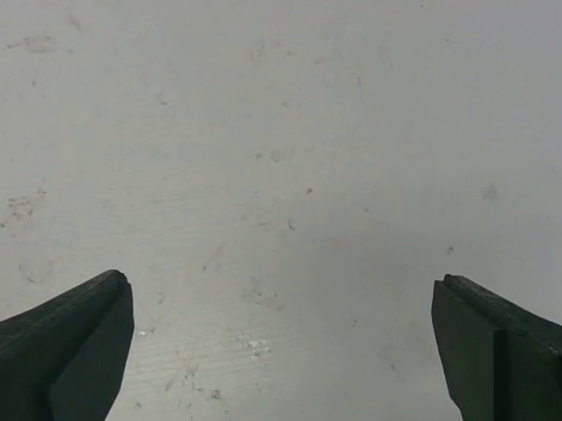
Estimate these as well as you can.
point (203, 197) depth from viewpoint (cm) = 37
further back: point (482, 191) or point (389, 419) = point (482, 191)
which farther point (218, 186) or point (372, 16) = point (372, 16)
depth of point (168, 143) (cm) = 39
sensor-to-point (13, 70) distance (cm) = 41
